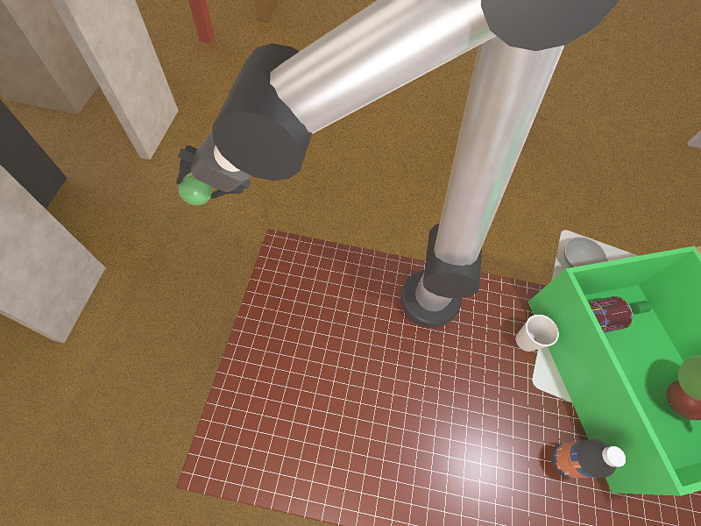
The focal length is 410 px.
Seen from the camera, the cup near (539, 332) lies at a depth of 0.90 m.
Comparing the ball near (194, 190) with point (580, 419), the nearer to the camera is the ball near (194, 190).
Of point (417, 297) and point (279, 53), nearest the camera position is point (279, 53).
The camera sees the bowl near (583, 252) at a depth of 1.03 m.
Seen from the camera, point (620, 359) lies at a depth of 0.90 m.
